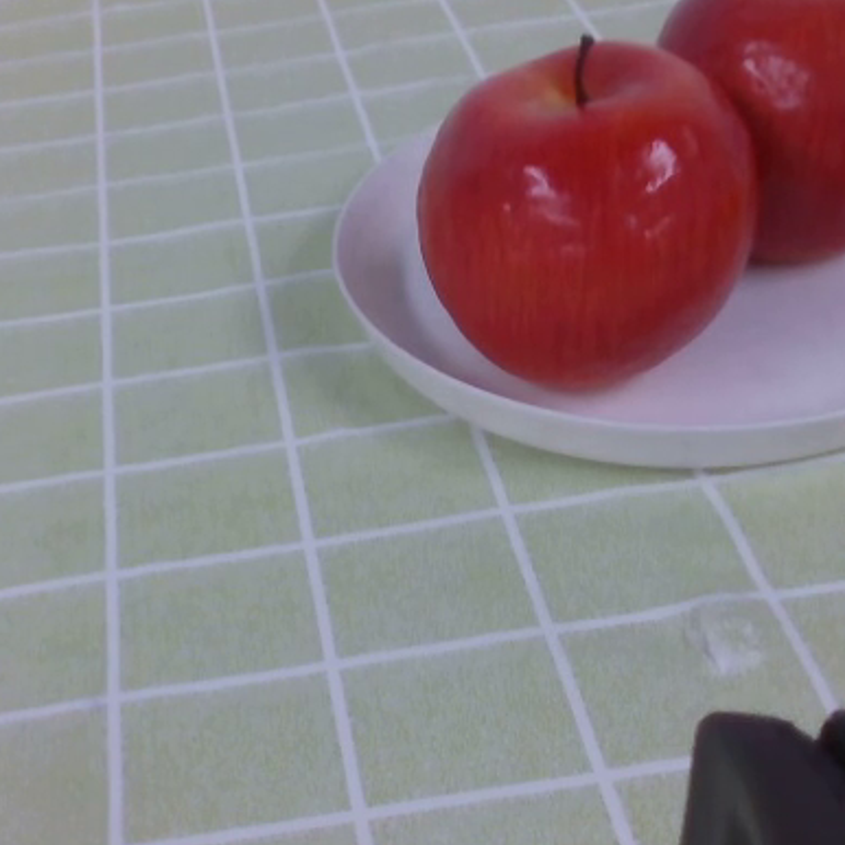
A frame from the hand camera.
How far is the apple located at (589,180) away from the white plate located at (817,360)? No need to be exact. 93mm
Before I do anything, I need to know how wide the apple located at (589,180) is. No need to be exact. 81mm
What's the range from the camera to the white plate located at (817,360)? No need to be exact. 350mm
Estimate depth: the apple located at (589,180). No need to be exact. 299mm
